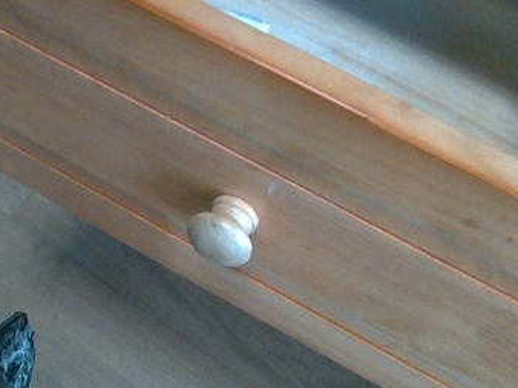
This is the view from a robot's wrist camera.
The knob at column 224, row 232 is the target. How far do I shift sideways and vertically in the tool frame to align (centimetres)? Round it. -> Left 1 centimetre; down 5 centimetres.
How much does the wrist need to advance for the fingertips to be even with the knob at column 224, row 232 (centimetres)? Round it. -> 10 centimetres.
